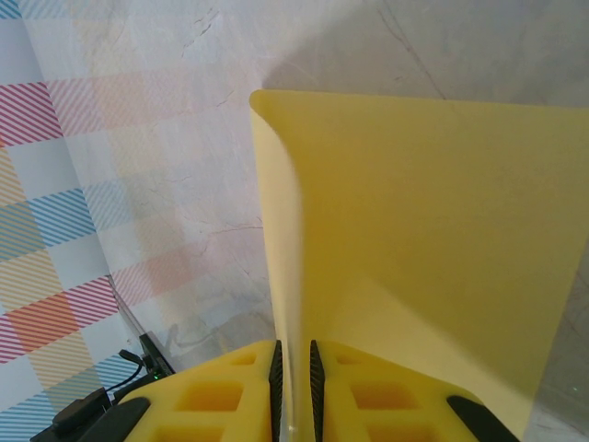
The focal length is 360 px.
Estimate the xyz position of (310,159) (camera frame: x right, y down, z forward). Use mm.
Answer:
(6, -19, 113)

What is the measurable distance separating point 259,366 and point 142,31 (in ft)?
0.602

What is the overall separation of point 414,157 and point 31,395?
0.821 m

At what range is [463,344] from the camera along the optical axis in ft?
0.297

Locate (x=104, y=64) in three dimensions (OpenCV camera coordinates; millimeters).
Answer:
(-134, -113, 258)

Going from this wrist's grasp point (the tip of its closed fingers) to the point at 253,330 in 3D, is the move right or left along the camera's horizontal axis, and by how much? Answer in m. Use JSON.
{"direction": "left", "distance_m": 0.022}

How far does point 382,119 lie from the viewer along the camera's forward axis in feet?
0.289

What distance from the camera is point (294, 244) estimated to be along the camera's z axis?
0.135 metres

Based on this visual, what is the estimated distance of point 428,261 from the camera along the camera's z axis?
0.091 meters

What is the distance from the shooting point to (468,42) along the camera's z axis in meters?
0.068

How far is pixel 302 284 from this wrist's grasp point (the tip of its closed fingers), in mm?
48

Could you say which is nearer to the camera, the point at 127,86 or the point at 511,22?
the point at 511,22

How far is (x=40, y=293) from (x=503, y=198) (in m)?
0.738

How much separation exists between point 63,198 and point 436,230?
67.4 cm

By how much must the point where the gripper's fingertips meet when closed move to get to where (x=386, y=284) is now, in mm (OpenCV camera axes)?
(26, -17, 12)

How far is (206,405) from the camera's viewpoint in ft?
0.234

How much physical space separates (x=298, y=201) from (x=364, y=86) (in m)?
0.047

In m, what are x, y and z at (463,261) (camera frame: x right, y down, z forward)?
(0.040, 0.009, 0.083)

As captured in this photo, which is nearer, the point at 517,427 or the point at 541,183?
the point at 541,183

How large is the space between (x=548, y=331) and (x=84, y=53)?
350 millimetres

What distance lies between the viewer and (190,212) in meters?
0.216

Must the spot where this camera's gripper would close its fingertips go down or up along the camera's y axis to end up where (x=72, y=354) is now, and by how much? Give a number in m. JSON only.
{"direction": "down", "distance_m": 0.216}

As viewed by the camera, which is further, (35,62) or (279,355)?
(35,62)

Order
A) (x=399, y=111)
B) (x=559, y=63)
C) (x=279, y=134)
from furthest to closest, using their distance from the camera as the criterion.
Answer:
(x=279, y=134)
(x=399, y=111)
(x=559, y=63)

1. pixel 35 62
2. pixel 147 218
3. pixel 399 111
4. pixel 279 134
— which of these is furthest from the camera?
pixel 35 62

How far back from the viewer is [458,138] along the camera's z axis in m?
0.075

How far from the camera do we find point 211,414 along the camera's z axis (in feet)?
0.191
